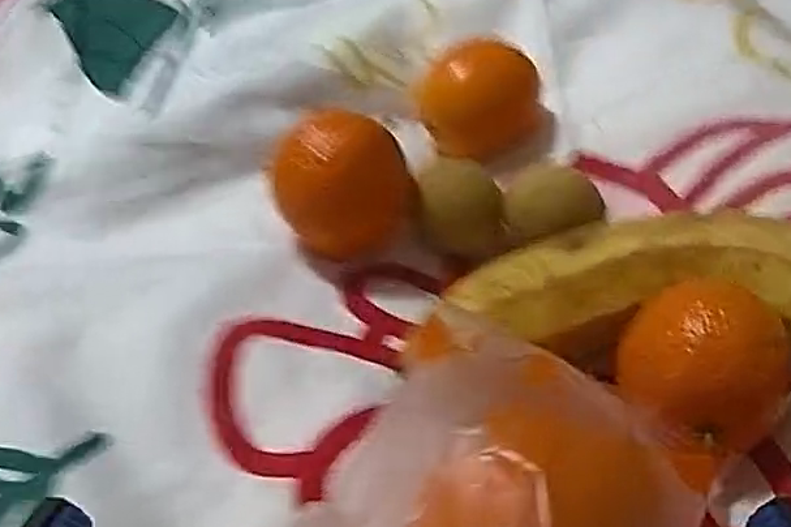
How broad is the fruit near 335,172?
About 3.6 cm, judging by the image.

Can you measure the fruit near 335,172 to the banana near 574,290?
Around 6.8 cm, point to point.

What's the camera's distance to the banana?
18.2 cm.

